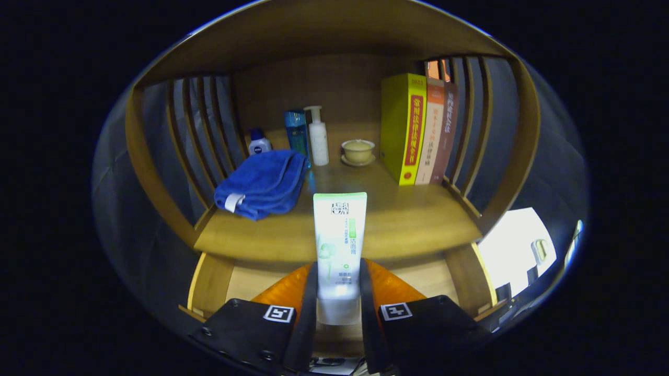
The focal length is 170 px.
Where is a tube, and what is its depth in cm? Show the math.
Position in the image: (340, 208)
Edge pixels: (317, 259), (360, 258)
Size in the image = sqrt((360 - 317)^2 + (259 - 258)^2) = 43 px
Physical size ≈ 3.3 cm
Depth = focal length * physical size / size in the image = 170 * 3.3 / 43 = 13.0 cm
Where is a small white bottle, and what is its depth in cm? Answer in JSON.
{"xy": [316, 127], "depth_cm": 40.8}
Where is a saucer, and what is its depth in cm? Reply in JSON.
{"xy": [352, 163], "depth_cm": 45.6}
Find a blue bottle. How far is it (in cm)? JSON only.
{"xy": [293, 116], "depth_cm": 35.6}
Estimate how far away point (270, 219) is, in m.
0.309
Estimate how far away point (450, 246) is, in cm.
23.0
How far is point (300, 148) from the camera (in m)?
0.427
